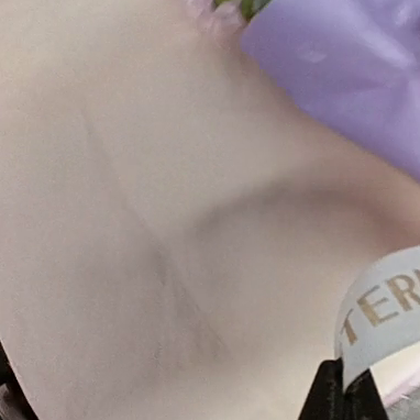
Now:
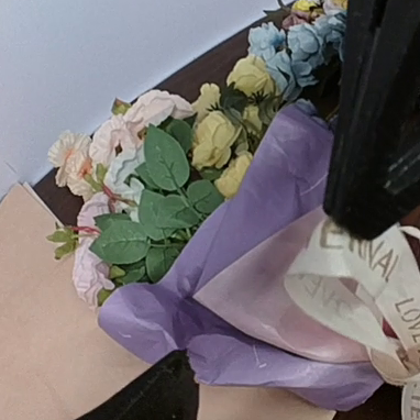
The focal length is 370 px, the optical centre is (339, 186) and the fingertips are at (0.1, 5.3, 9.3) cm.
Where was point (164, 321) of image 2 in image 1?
out of view
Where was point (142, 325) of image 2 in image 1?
[370, 47]
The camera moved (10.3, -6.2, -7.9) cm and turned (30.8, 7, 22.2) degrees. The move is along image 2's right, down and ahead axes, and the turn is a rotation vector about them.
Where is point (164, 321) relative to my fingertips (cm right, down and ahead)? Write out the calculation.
In image 1: out of view, so can't triangulate
Depth ≈ 18.6 cm
Right of the camera ≈ -10.0 cm
Down from the camera ≈ 7.7 cm
Offset = (right, down, depth) - fingertips = (-10.0, 7.7, 18.6) - (0.1, 5.3, 9.3) = (-10.1, 2.4, 9.3) cm
Would the fingertips close on that exact spot? no
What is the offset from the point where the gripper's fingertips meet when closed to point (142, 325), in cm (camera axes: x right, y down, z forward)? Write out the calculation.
In image 1: (370, 47)
Lens distortion: too large to triangulate
Depth ≈ 17.7 cm
Right of the camera ≈ -11.0 cm
Down from the camera ≈ 7.8 cm
Offset = (right, down, depth) - fingertips = (-11.0, 7.8, 17.7) - (0.1, 5.3, 9.3) = (-11.1, 2.5, 8.4) cm
Would the fingertips close on that exact spot? no
